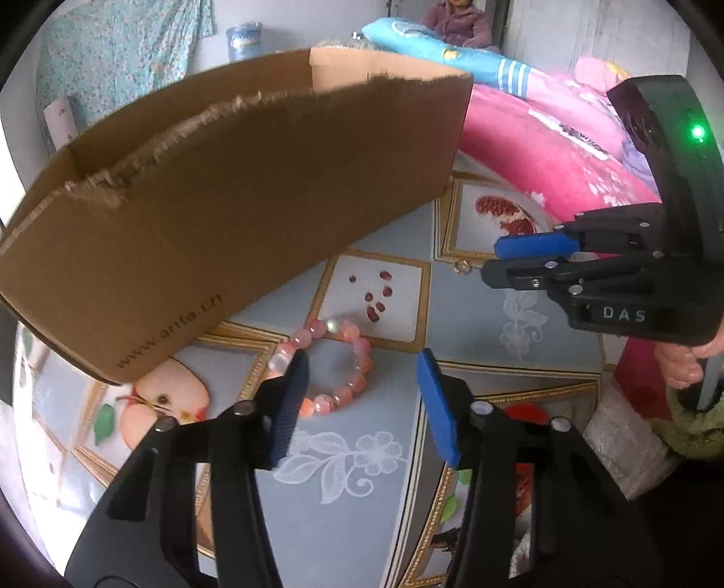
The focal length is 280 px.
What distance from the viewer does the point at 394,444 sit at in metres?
0.117

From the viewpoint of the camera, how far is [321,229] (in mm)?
159

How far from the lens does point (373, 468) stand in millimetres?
110

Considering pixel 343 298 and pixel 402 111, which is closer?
pixel 402 111

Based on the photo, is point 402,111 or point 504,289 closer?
point 402,111

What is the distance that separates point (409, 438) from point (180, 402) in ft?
0.405

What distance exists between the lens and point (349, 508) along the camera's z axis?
97 mm

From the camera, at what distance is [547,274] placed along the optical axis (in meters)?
0.121

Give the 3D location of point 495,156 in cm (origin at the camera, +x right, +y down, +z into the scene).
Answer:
(18.2, -18.2, 32.3)

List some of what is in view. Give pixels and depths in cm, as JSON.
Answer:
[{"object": "table", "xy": [344, 475], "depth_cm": 10.7}, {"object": "cardboard box", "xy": [235, 199], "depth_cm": 10.5}]

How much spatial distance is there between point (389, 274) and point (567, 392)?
0.465 ft

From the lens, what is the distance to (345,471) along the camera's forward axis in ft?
0.356

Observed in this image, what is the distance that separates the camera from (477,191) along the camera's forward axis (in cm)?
24.5

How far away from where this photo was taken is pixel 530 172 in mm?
297

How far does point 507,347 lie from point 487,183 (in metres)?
0.185

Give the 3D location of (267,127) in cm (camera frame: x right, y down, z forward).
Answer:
(-3.8, -6.3, 9.1)

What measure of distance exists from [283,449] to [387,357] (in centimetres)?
8.2

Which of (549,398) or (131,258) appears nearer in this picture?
(131,258)
